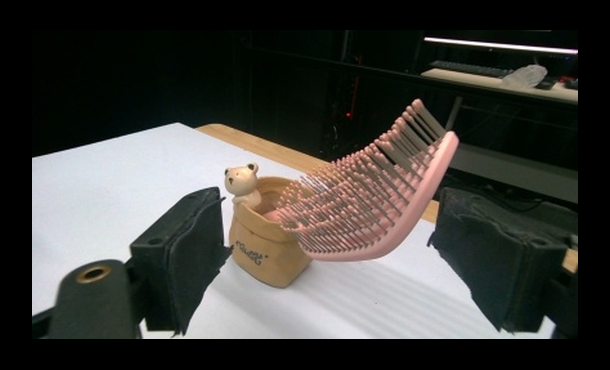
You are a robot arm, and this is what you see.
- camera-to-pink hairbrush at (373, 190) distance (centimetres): 10.6
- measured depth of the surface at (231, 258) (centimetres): 28.1
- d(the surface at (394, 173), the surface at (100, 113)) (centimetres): 124.6
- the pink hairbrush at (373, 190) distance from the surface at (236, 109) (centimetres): 141.8
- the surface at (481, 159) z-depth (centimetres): 143.1
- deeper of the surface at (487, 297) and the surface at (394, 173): surface at (394, 173)
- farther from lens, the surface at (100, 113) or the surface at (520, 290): surface at (100, 113)
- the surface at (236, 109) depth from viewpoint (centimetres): 141.9
